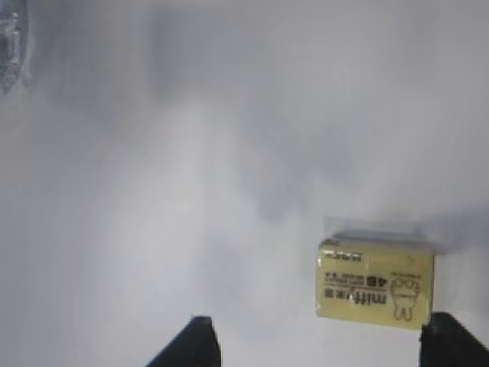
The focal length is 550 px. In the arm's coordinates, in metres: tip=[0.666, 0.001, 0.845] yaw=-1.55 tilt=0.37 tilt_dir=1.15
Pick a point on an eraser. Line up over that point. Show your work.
Eraser: pixel (375, 283)
Going straight down, the gripper lands at: (338, 297)
Offset right in the picture ≈ 0.009 m
Offset up in the picture ≈ 0.005 m
Picture right, in the arm's axes = (cos(yaw), sin(yaw)) = (cos(-1.55), sin(-1.55)) = (0.021, -1.000)
Picture up, in the arm's axes = (-sin(yaw), cos(yaw)) = (1.000, 0.021)
Move = offset right × picture right + offset up × picture up = 0.009 × (0.021, -1.000) + 0.005 × (1.000, 0.021) = (0.005, -0.009) m
Target = tip + move = (0.666, 0.001) + (0.005, -0.009) = (0.671, -0.008) m
Length of the move = √(0.005² + (-0.009)²) = 0.010 m
Lined up already (within 0.02 m)? 0.010 < 0.02, so yes
